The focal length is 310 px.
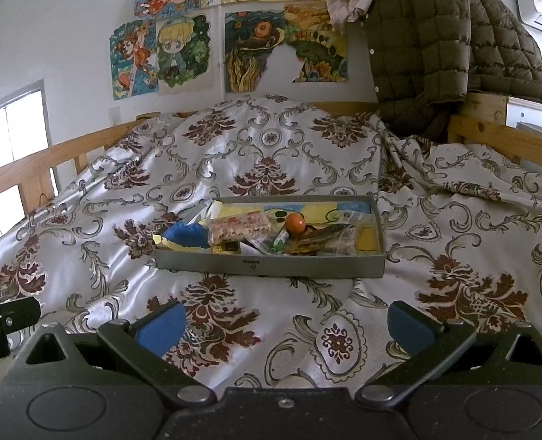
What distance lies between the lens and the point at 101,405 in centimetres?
4.7

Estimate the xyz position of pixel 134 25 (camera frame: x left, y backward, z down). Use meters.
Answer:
(0.646, -1.151, -0.907)

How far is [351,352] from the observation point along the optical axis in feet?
0.95

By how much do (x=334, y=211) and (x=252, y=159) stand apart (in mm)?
313

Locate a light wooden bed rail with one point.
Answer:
(11, 174)

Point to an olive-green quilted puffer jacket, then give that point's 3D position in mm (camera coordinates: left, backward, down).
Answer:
(430, 44), at (-444, -705, -505)

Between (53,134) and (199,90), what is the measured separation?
2.911ft

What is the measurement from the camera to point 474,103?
654 mm

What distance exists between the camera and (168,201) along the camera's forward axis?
0.71 metres

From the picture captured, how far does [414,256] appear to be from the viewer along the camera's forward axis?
436mm

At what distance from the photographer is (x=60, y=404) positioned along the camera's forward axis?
4.3cm

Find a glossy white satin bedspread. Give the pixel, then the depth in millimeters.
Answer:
(283,149), 847 millimeters

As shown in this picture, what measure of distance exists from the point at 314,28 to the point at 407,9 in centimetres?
49.9

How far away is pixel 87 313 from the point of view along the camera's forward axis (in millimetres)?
316

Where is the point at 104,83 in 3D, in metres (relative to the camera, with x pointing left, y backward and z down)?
(0.818, -1.263, -0.663)

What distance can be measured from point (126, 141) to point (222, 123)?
1.143 feet

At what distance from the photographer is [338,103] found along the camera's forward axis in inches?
47.53

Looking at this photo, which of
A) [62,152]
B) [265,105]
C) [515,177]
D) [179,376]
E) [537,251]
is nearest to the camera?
[179,376]

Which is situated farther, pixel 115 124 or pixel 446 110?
pixel 115 124

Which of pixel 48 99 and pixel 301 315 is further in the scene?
pixel 48 99
